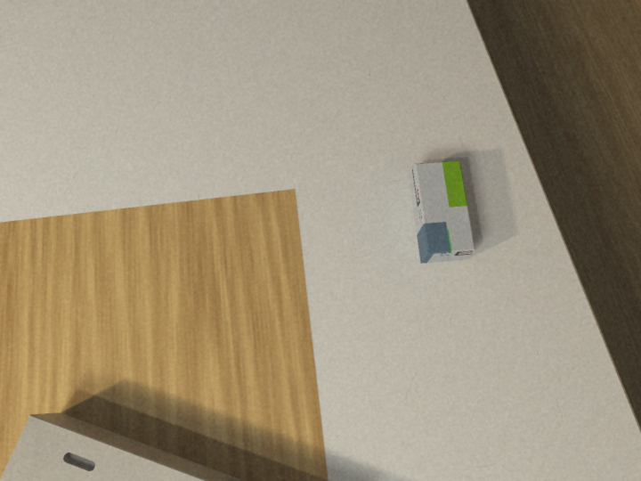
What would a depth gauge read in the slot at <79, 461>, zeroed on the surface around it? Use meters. 0.004
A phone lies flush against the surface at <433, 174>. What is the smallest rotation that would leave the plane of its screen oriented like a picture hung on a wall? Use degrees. 90
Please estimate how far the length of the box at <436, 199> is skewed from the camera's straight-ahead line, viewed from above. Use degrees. 4
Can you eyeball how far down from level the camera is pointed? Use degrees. 73
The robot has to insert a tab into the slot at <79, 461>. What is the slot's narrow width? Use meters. 0.005
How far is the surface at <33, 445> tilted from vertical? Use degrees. 90
